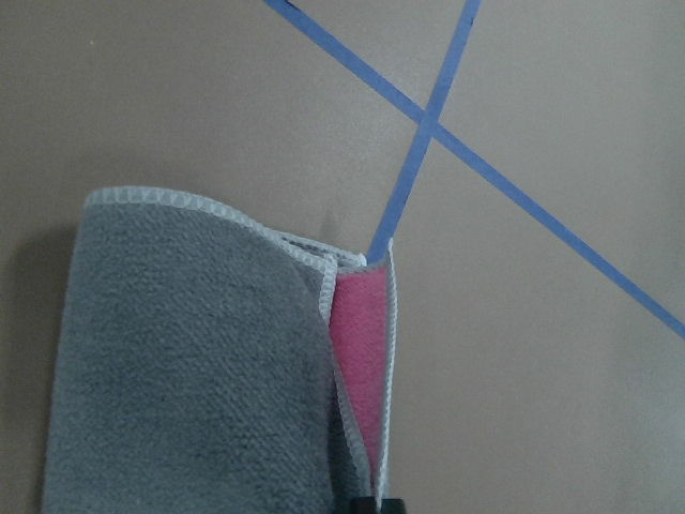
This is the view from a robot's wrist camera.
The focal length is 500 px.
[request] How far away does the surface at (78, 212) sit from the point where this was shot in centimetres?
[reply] 18.7 centimetres
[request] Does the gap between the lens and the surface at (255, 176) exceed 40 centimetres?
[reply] no
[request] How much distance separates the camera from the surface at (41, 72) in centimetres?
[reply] 18.6 centimetres
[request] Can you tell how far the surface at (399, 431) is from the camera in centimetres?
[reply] 24.1 centimetres
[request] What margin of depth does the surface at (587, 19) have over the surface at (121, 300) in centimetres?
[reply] 20.9 centimetres
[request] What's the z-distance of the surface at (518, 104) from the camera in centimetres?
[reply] 31.9 centimetres
